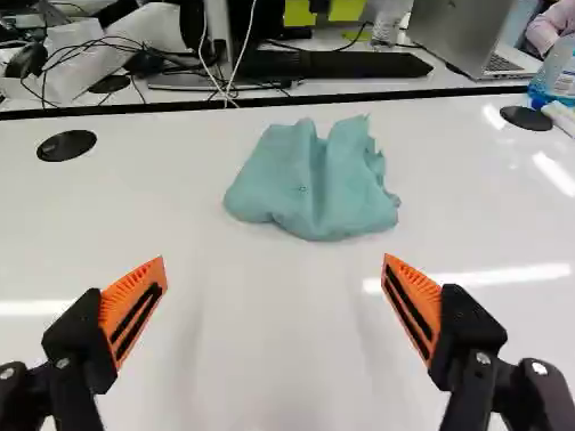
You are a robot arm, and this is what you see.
### So how far away from us is the spot at (x=134, y=188) in this picture?
1) 203 mm
2) 616 mm
3) 354 mm
3

### Assess if the green towel at (x=310, y=185) is at a larger distance from the camera than the laptop at (x=474, y=5).
1) No
2) Yes
1

### Does the keyboard at (x=335, y=65) or the spot at (x=469, y=428) sit farther from the camera?
1) the spot at (x=469, y=428)
2) the keyboard at (x=335, y=65)
2

### Which sits further from the lens, the spot at (x=79, y=262) or the spot at (x=130, y=340)?
1) the spot at (x=130, y=340)
2) the spot at (x=79, y=262)
2

### The spot at (x=367, y=292) — depth?
1) 282 mm
2) 466 mm
3) 171 mm
1

### Compute the depth of the spot at (x=139, y=48) in camera coordinates.
1) 330 mm
2) 187 mm
3) 583 mm
3

### How far into the scene is the spot at (x=100, y=103), counting from the camera?
1) 700 mm
2) 497 mm
3) 353 mm
4) 251 mm
2

### The keyboard at (x=335, y=65) to the green towel at (x=310, y=185), how far?
1) 211 mm
2) 400 mm
2

